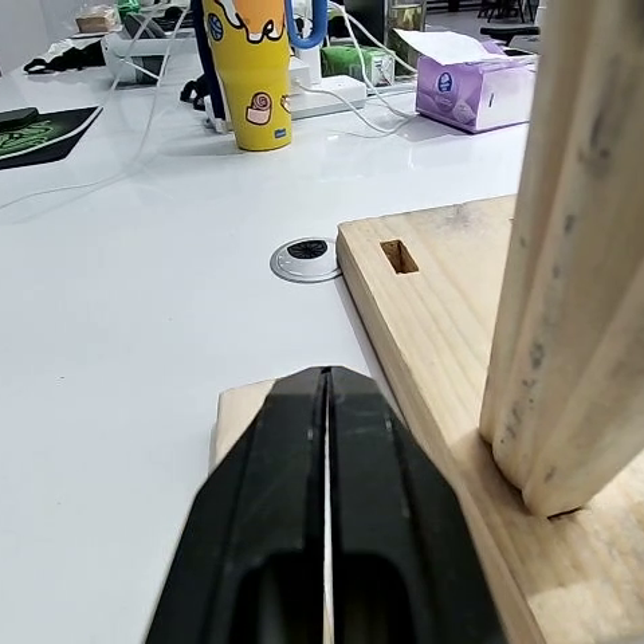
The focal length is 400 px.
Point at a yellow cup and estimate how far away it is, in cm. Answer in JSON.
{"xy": [248, 39], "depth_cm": 40.4}
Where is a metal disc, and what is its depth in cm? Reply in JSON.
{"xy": [305, 260], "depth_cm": 28.2}
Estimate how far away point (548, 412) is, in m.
0.10
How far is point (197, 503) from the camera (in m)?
0.06
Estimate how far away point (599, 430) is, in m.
0.09
